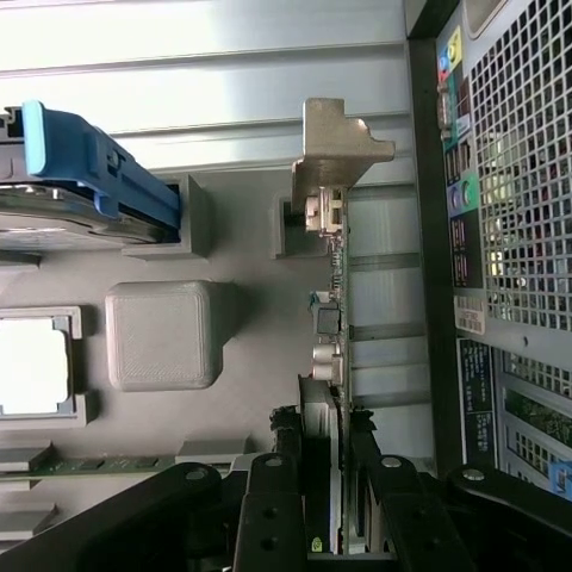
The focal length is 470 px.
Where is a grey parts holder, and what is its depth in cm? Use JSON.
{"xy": [169, 328], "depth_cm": 12.2}
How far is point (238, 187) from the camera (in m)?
0.262
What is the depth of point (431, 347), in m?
0.254
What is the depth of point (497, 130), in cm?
19.1
